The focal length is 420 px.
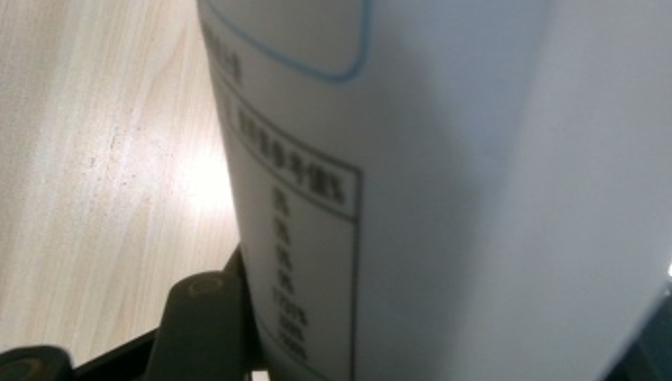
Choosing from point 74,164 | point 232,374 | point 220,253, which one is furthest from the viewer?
point 220,253

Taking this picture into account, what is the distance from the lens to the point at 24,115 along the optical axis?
5.64 inches

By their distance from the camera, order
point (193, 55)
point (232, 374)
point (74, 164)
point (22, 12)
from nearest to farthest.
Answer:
point (232, 374) < point (22, 12) < point (74, 164) < point (193, 55)

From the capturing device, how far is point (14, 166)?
0.142 m

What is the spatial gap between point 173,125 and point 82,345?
4.48 inches

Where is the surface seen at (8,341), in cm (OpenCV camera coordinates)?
(-11.1, 5.1, 15.0)

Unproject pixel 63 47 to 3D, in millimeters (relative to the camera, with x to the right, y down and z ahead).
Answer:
(-97, -51, 155)

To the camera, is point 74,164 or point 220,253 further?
point 220,253

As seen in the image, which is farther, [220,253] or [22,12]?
[220,253]

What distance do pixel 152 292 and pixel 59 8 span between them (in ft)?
0.476

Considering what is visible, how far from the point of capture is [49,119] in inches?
6.02

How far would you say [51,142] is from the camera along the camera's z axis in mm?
155

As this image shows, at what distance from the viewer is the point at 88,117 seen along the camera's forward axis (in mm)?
171

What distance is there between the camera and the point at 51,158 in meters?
0.156

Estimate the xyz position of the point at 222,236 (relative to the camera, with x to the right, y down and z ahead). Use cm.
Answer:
(-8.4, 3.4, 32.0)

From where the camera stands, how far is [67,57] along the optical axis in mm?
157

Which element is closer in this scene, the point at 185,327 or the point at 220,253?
the point at 185,327

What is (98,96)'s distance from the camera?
0.175m

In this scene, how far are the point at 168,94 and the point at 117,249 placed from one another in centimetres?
8.2

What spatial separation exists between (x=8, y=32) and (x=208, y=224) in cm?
17.6

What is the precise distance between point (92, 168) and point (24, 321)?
0.199ft

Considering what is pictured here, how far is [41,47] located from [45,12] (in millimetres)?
12

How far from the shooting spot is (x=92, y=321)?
0.190 m
